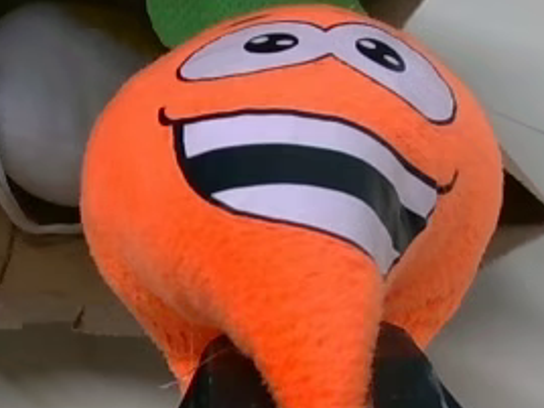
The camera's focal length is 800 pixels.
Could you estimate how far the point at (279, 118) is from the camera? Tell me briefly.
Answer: About 9.5cm.
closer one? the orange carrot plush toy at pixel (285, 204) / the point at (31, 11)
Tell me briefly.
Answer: The orange carrot plush toy at pixel (285, 204) is closest.
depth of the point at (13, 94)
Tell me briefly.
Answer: About 18.7cm from the camera.
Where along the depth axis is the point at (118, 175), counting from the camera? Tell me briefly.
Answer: About 10.2cm from the camera.
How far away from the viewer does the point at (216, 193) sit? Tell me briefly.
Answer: Around 8.6cm.
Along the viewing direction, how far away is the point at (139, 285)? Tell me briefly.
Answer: Around 9.9cm.
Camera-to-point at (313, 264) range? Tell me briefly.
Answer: It's about 7.6cm away.
